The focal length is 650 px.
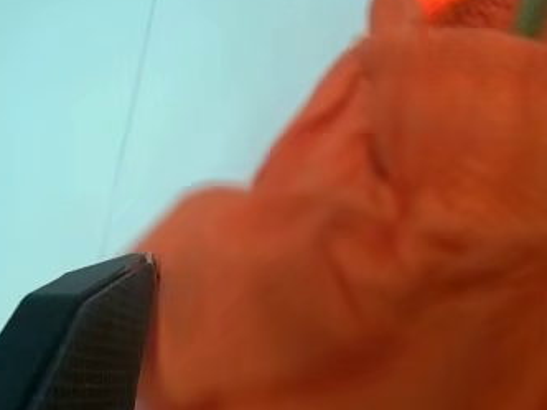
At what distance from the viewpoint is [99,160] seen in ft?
0.99

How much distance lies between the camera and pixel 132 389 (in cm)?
9.2

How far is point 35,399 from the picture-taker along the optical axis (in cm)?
6.5

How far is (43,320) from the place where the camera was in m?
0.07

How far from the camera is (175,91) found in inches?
11.87

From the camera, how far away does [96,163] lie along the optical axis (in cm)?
30.1

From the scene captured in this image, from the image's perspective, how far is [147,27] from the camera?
1.099ft

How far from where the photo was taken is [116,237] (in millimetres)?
274
